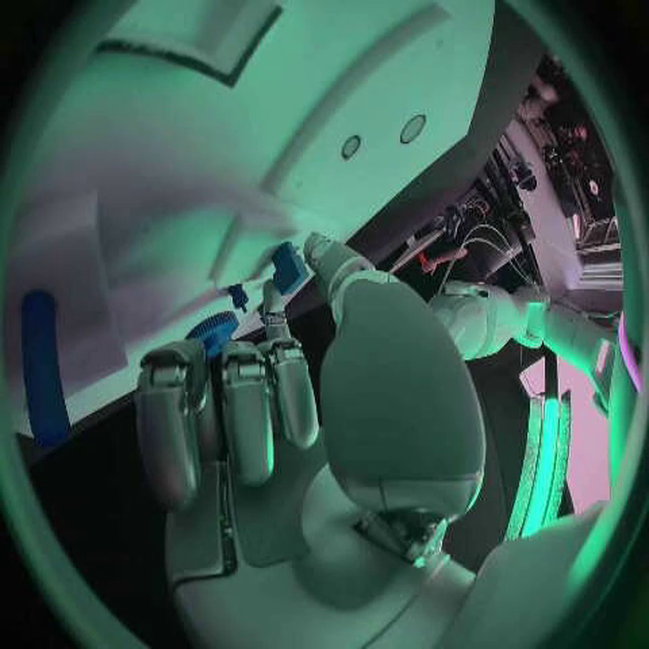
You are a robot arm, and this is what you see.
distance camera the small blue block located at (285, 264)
Roughly 0.128 metres.
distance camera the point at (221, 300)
Roughly 0.152 metres.
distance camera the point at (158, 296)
Roughly 0.086 metres.
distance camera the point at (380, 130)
Roughly 0.075 metres.
